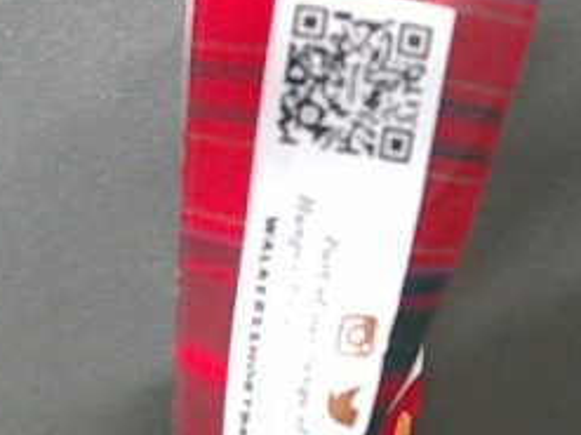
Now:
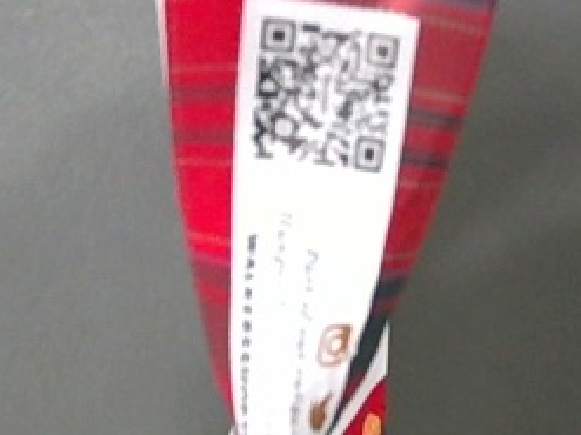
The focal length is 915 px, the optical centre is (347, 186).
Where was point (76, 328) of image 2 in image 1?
[55, 394]
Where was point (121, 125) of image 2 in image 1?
[116, 141]
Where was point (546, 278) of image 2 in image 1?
out of view
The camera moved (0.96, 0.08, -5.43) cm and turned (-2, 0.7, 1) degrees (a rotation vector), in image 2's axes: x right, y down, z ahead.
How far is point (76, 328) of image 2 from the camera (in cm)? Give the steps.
Match in image 1: (55, 394)
Lens distortion: small
With the camera's turn undone = (55, 394) rotated by (2, -0.7, -1) degrees = (48, 367)
Parallax in y = 367 - 328 = 39 px
Pixels from centre = 367 - 186 = 181 px
Depth = (focal length * move down - pixels from centre * move ahead) / parallax = (915 * 0.08 - 181 * (-5.43)) / 39 = (73.2 - (-982.83)) / 39 = 1056.03 / 39 = 27.1 cm
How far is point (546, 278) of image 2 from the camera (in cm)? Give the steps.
Match in image 1: out of view, so can't triangulate
Depth: about 26.6 cm
